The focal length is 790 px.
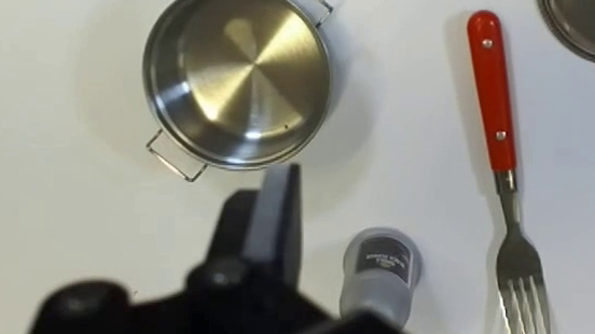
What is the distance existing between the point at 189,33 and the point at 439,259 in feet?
0.611

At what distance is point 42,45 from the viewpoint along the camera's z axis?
1.533 ft

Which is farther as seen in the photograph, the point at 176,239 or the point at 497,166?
the point at 176,239

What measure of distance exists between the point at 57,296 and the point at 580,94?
1.136 ft

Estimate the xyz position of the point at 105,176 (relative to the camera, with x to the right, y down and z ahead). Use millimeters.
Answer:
(-112, 5, 479)

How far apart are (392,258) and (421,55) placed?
0.363 ft

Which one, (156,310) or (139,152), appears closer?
(156,310)

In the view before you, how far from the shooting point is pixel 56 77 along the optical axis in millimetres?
470

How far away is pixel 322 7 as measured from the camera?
0.421 metres

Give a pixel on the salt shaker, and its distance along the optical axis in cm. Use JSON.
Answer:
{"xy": [382, 265], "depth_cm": 42.1}

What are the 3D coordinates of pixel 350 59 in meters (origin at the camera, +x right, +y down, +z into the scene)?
(0.029, -0.058, 0.424)

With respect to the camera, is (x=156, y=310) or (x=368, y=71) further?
(x=368, y=71)

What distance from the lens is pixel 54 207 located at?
0.493m

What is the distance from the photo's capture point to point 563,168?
0.414 m

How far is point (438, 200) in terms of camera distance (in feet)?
1.427

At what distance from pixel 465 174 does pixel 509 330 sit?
0.308ft

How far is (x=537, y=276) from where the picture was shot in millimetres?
432

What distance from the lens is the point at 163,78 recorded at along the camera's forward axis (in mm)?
423
